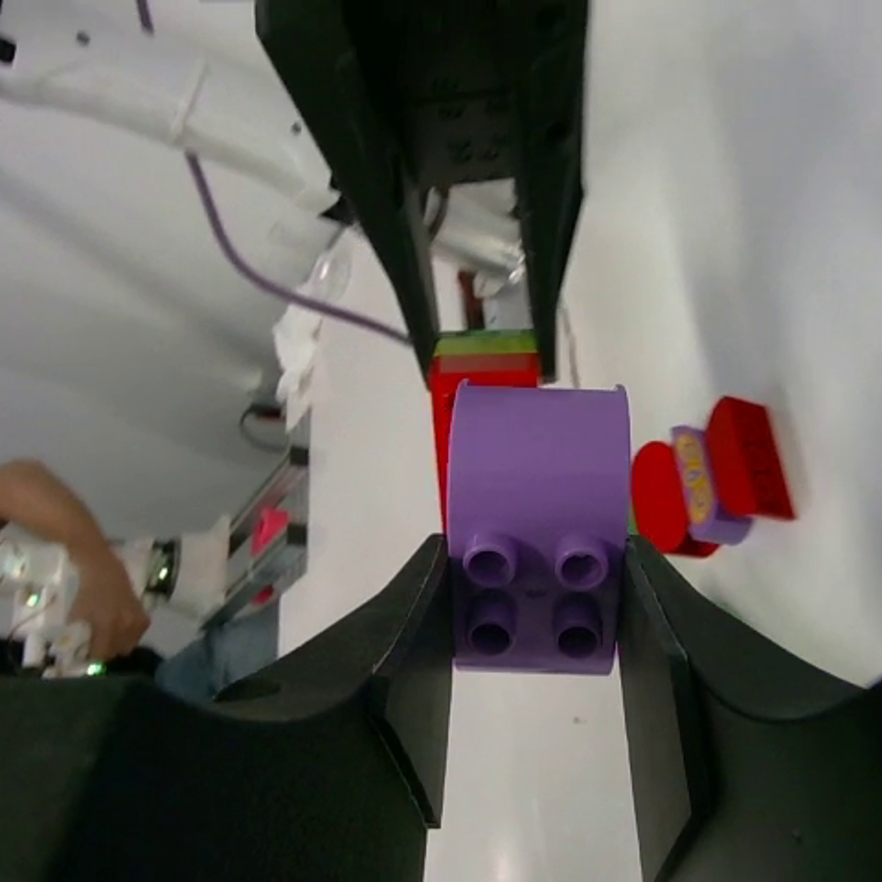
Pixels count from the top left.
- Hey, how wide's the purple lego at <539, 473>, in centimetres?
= 3.1
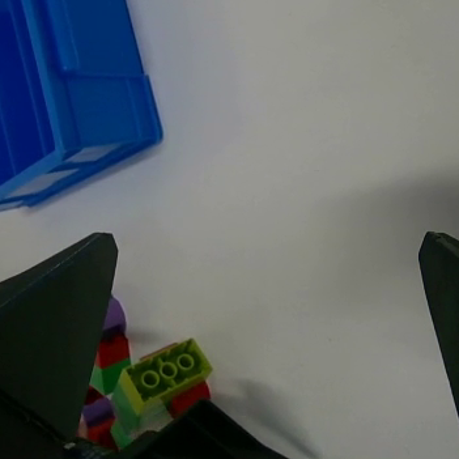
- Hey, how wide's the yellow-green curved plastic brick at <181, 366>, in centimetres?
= 3.5
